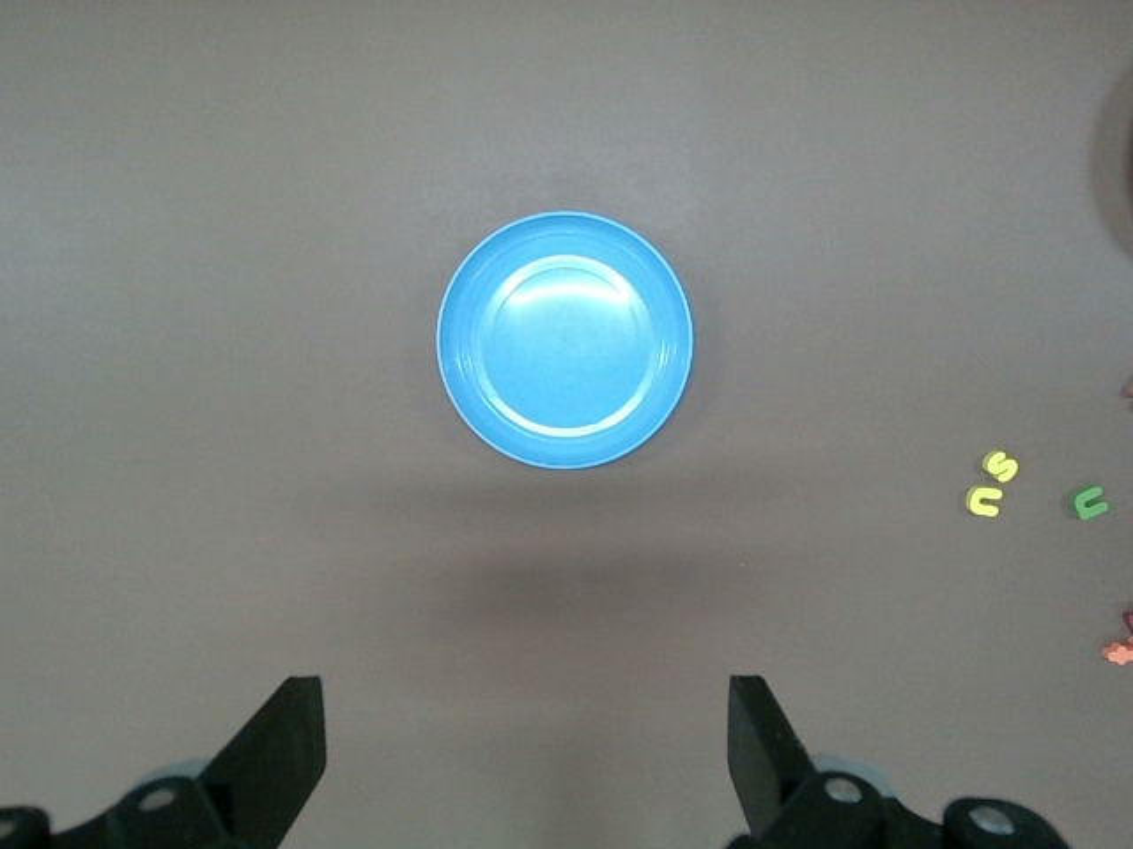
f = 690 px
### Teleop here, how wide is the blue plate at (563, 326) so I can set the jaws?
19.6 cm

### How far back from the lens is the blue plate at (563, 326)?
54.2 cm

